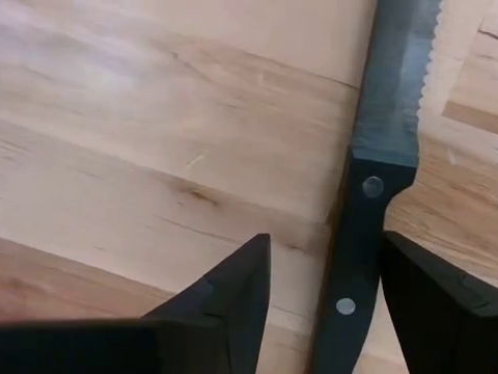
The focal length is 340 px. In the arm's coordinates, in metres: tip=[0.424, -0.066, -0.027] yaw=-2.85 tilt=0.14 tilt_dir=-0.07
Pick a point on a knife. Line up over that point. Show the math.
Knife: pixel (383, 151)
Going straight down, the gripper lands at: (324, 246)
Offset right in the picture ≈ 0.013 m
Offset up in the picture ≈ 0.036 m
Picture right, in the arm's axes = (cos(yaw), sin(yaw)) = (cos(-2.85), sin(-2.85)) = (-0.958, -0.287)
Picture up, in the arm's axes = (-sin(yaw), cos(yaw)) = (0.287, -0.958)
Move = offset right × picture right + offset up × picture up = 0.013 × (-0.958, -0.287) + 0.036 × (0.287, -0.958) = (-0.002, -0.038) m
New position = tip + move = (0.424, -0.066) + (-0.002, -0.038) = (0.422, -0.104) m
Distance to move = √((-0.002)² + (-0.038)²) = 0.038 m
Lined up before the move (within 0.02 m)? 0.038 ≥ 0.02, so no
